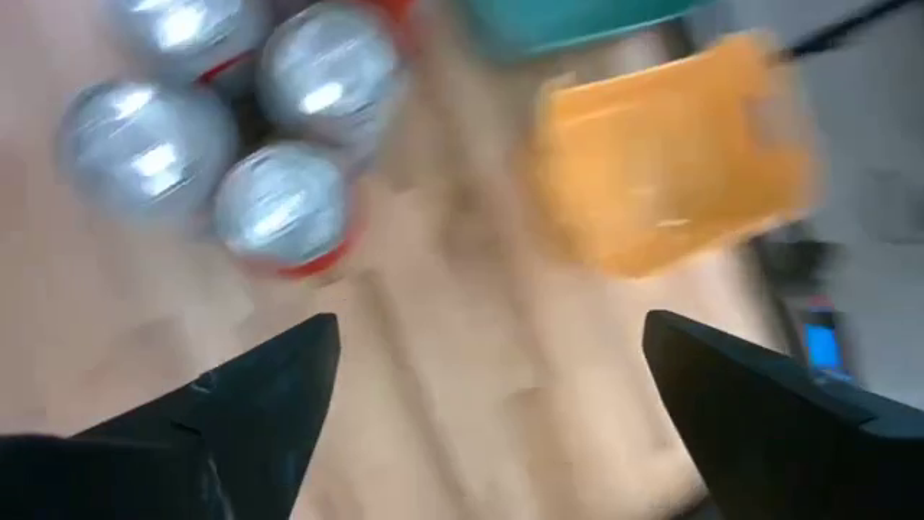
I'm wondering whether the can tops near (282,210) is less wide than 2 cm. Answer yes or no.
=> no
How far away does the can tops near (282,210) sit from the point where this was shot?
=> 20.4 cm
